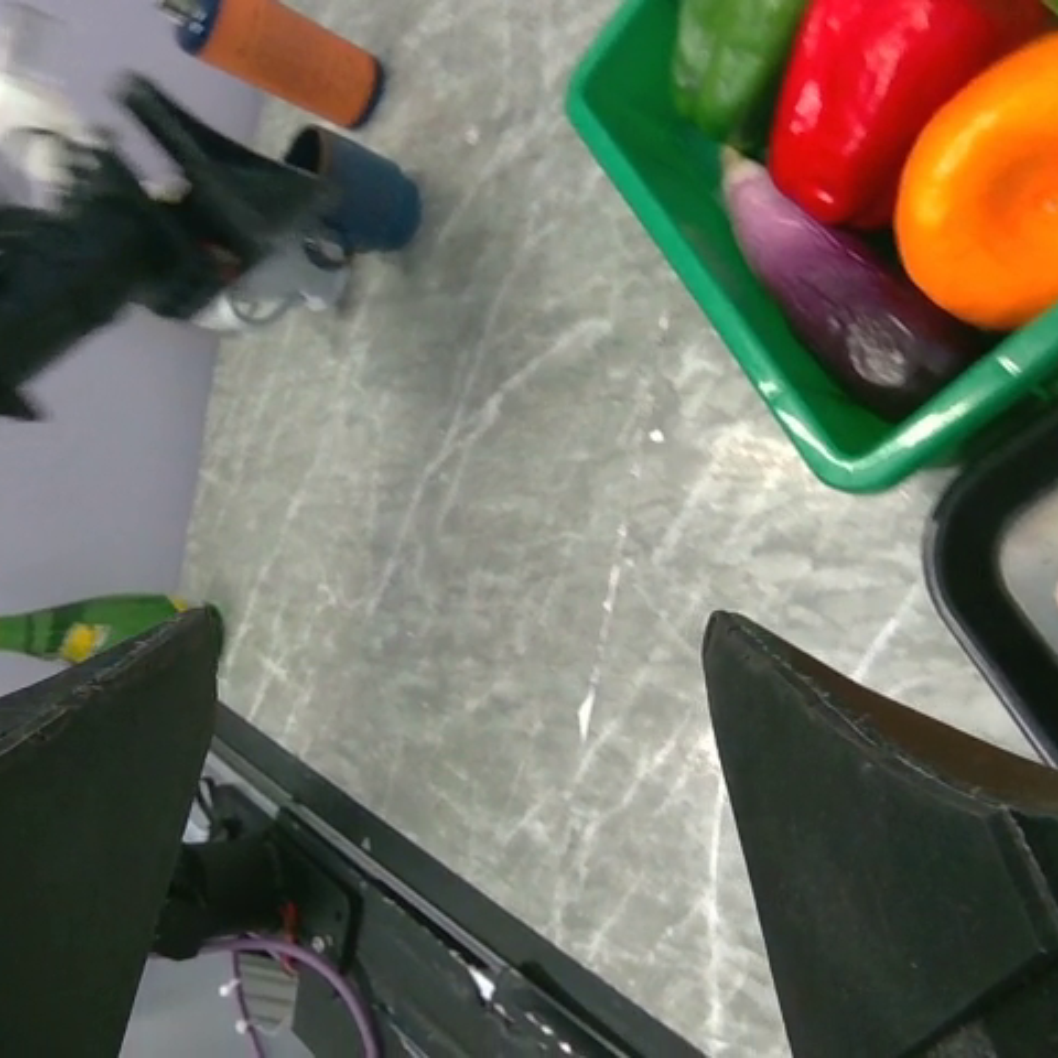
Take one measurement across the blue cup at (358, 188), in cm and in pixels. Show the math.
Actual size ≈ 9.4 cm
Edges: (307, 128), (406, 246)
Size in pixels = √((406 - 307)² + (246 - 128)²) = 154 px
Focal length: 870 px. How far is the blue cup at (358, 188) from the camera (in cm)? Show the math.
Distance = focal length · actual size / size in pixels = 870 · 9.4 / 154 = 53.1 cm
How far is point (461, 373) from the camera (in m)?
0.528
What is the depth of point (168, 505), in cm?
81.5
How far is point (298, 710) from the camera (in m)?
0.625
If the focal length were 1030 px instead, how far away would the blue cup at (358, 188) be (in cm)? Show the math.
Distance = focal length · actual size / size in pixels = 1030 · 9.4 / 154 = 62.9 cm
